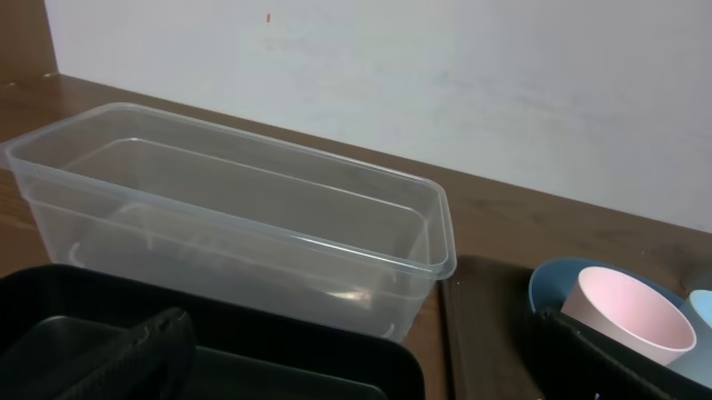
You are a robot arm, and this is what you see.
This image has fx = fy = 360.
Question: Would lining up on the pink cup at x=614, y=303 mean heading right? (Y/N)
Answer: Y

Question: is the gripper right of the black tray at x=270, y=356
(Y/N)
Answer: Y

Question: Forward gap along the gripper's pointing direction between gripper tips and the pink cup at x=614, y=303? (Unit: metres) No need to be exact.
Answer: approximately 0.15 metres

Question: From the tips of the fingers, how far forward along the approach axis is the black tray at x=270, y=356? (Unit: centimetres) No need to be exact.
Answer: approximately 11 centimetres

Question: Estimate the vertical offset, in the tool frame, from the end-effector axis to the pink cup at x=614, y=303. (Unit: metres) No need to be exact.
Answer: down 0.12 metres

